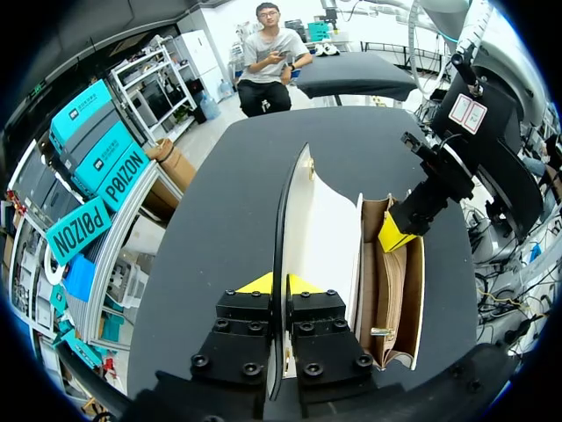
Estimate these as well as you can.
<question>Point (301, 300) is how far from the camera? (in centimetres) No need to be exact. Reply in plain English.</question>
<answer>The depth of point (301, 300) is 9 cm.</answer>
<question>How far is point (205, 133) from where the picture was taken? (in centimetres) No need to be exact. Reply in plain English.</question>
<answer>The distance from the camera to point (205, 133) is 275 cm.</answer>
<question>Depth to point (219, 231), please. (in centimetres) No need to be exact. Reply in plain English.</question>
<answer>Looking through the camera, point (219, 231) is about 37 cm away.</answer>
<question>Depth of point (299, 344) from the viewer? (in centimetres) No need to be exact. Reply in plain English.</question>
<answer>Point (299, 344) is at a depth of 6 cm.</answer>
